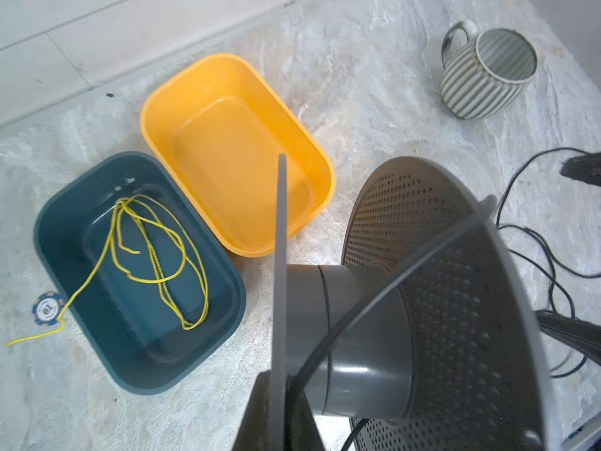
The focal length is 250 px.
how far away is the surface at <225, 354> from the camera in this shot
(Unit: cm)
31.0 cm.
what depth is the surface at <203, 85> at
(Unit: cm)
34.7 cm.
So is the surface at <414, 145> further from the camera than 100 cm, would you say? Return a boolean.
False
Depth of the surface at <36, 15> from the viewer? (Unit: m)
0.288 m.
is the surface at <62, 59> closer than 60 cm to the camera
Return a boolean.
True
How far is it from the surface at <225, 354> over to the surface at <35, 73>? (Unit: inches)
17.9 in.
